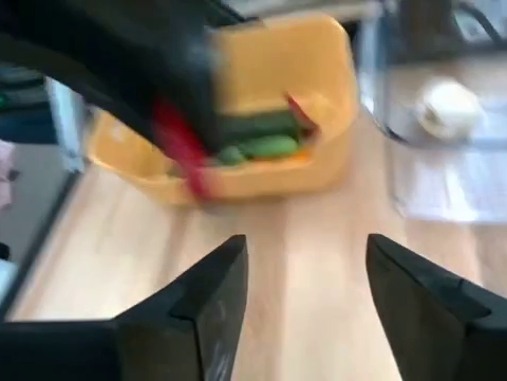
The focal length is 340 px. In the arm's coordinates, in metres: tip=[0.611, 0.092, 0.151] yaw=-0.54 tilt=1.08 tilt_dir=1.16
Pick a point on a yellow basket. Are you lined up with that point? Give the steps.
Yellow basket: pixel (286, 54)
Going straight down, the gripper lands at: (342, 364)
Error right in the image ~ -0.016 m
Error up in the image ~ 0.250 m
Image right, in the arm's axes = (cos(yaw), sin(yaw)) = (cos(-0.54), sin(-0.54)) = (0.858, -0.514)
Image up, in the arm's axes = (-sin(yaw), cos(yaw)) = (0.514, 0.858)
Move = error right * image right + error up * image up = -0.016 * (0.858, -0.514) + 0.250 * (0.514, 0.858) = (0.115, 0.223) m
New position = tip + move = (0.611, 0.092) + (0.115, 0.223) = (0.726, 0.315) m
Distance to move = sqrt(0.115**2 + 0.223**2) = 0.251 m
Lined up (within 0.02 m)? 0.251 >= 0.02, so no
